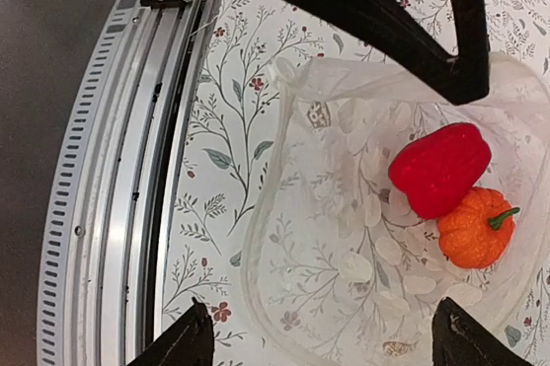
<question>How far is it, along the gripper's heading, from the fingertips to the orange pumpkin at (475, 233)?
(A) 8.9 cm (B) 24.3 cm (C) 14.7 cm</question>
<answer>C</answer>
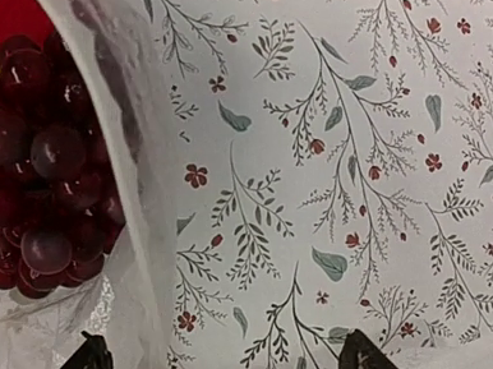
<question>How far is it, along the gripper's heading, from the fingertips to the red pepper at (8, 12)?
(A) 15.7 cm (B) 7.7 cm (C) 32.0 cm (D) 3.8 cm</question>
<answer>A</answer>
